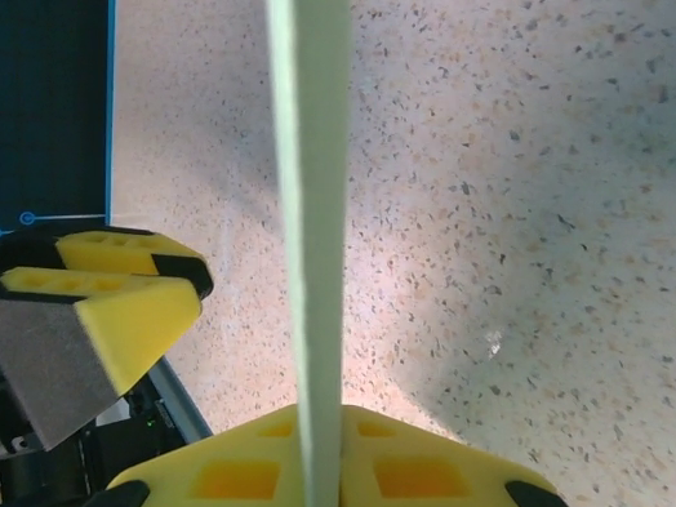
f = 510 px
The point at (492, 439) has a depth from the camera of 7 in.
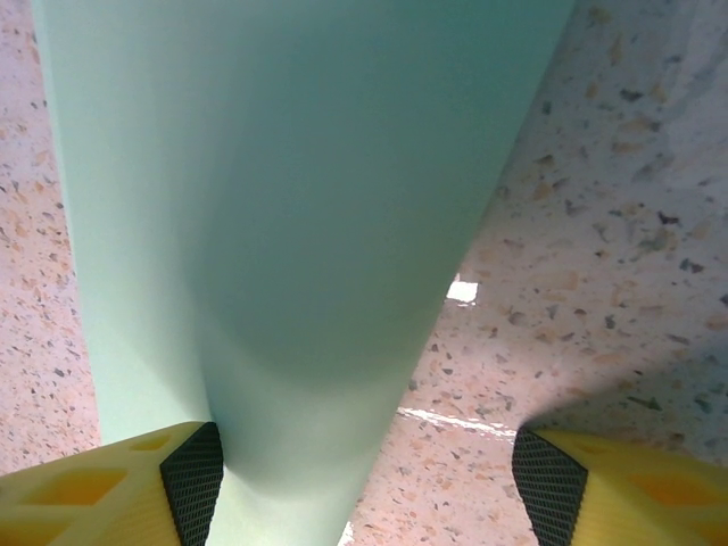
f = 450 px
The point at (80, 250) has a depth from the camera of 4 in.
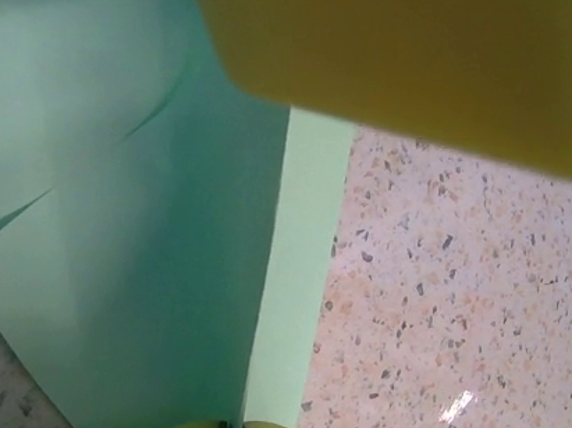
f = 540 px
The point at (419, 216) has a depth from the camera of 6 in.
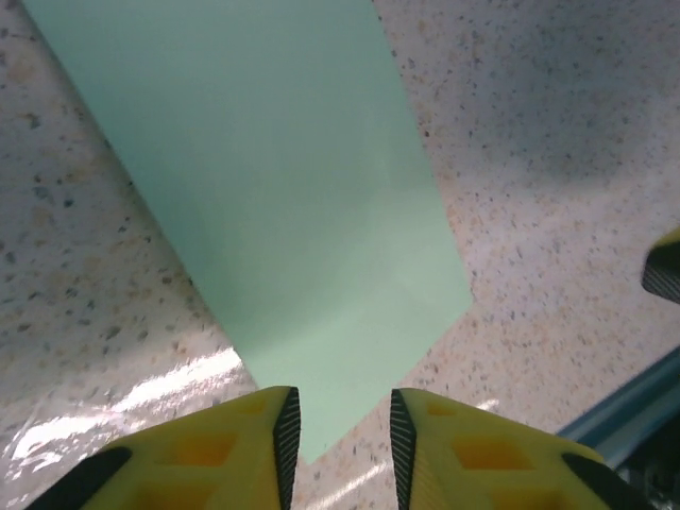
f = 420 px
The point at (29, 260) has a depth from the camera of 4 in.
